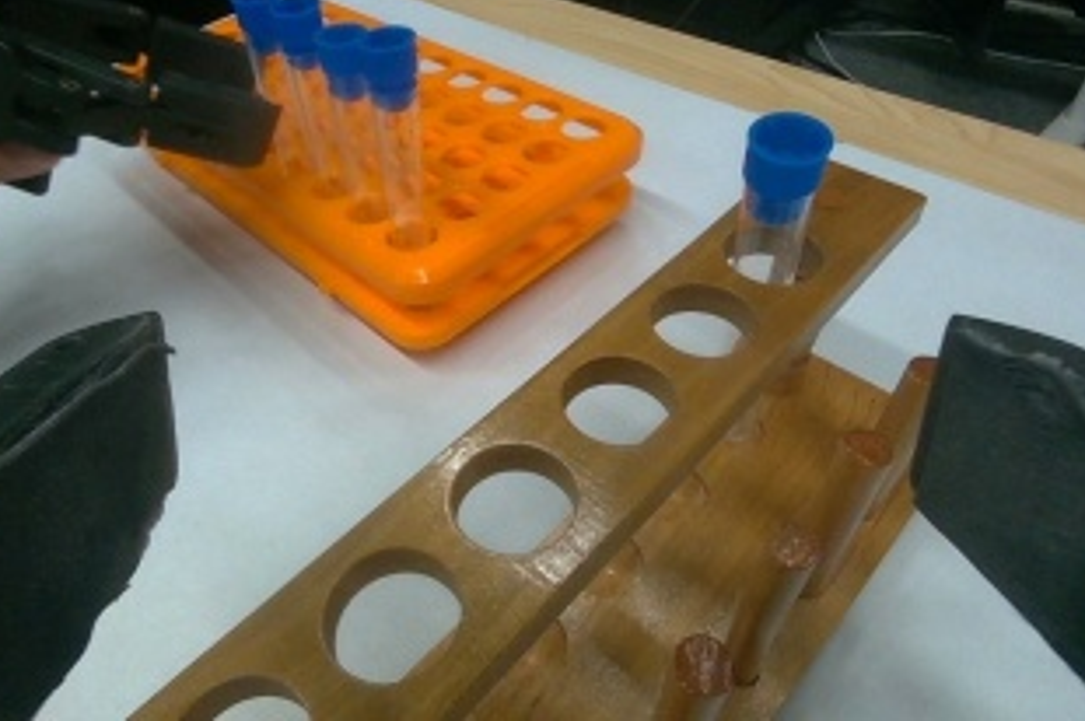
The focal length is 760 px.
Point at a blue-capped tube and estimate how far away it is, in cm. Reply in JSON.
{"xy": [390, 47], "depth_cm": 20.4}
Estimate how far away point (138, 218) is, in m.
0.36
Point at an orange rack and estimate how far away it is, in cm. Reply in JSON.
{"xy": [530, 152], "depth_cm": 29.5}
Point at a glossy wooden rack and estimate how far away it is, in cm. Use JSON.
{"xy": [659, 617], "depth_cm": 18.9}
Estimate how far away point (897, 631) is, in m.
0.20
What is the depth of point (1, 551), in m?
0.06
